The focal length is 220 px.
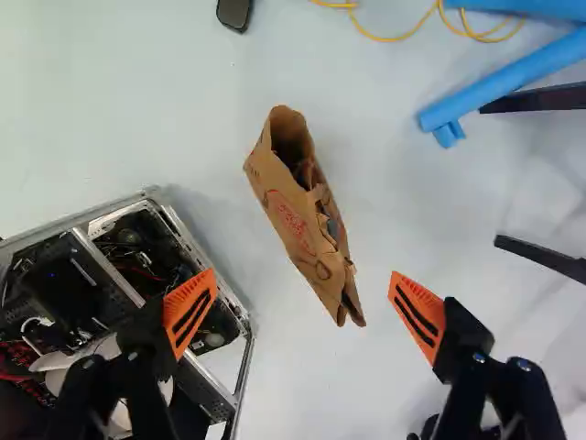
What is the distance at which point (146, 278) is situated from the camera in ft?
1.844

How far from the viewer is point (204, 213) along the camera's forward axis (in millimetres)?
664

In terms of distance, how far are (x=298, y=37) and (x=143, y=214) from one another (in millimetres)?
579

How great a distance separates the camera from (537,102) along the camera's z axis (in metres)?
0.423

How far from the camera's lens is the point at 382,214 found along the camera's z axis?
67.8 cm

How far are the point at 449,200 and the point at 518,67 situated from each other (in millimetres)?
340

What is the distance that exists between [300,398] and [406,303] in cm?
109.8

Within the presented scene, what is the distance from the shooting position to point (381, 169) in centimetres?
62.6

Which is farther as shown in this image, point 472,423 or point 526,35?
point 526,35

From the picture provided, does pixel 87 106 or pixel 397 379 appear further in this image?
pixel 397 379

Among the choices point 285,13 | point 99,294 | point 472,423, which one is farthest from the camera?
point 285,13

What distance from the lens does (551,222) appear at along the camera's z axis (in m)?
0.704

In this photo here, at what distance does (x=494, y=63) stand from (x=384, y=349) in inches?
39.07

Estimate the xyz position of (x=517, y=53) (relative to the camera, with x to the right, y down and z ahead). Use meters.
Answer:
(0.547, -0.445, 0.527)

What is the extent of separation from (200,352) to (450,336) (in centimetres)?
77.0

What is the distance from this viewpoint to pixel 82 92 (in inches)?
20.96

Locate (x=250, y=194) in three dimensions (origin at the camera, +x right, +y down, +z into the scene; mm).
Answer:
(-153, -100, 646)

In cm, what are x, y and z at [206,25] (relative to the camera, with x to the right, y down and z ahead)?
(-22.2, -47.1, 49.4)

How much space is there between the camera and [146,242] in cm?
54.8

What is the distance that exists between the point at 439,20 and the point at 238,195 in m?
0.664

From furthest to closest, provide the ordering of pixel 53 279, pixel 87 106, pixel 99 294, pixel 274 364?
pixel 274 364, pixel 87 106, pixel 99 294, pixel 53 279

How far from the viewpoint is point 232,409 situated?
1.649ft

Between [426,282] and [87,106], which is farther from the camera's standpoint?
[426,282]
